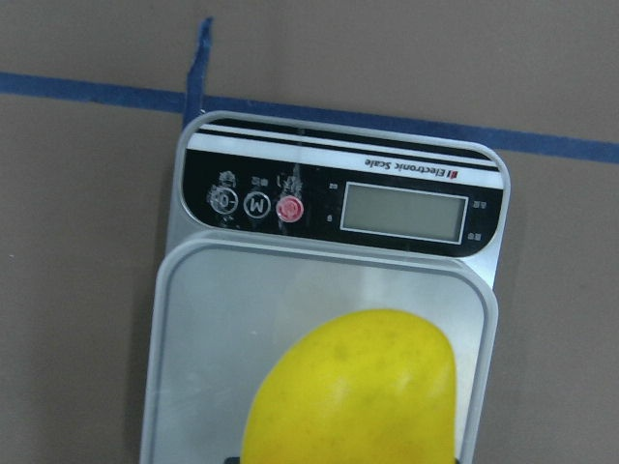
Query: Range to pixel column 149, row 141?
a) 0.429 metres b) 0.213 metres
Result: b
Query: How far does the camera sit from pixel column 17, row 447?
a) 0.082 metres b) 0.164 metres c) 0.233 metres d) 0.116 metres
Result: c
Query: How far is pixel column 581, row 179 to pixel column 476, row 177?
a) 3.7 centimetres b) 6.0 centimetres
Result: b
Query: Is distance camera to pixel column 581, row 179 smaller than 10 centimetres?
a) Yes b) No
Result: b
